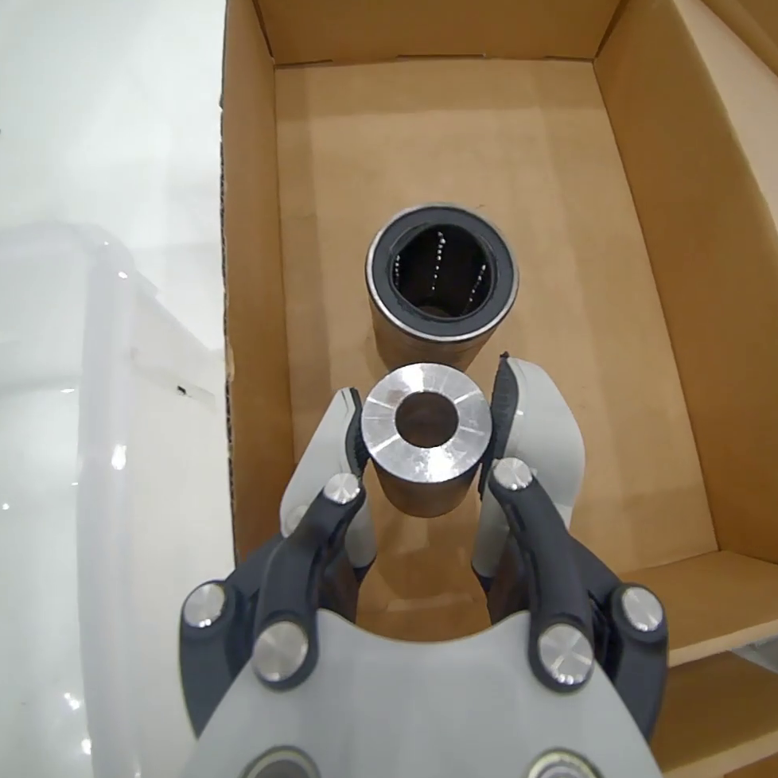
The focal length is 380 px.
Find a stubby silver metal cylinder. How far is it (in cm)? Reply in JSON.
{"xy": [426, 471], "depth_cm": 10.1}
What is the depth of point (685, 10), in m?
0.17
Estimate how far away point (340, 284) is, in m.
0.19
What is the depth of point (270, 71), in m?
0.20
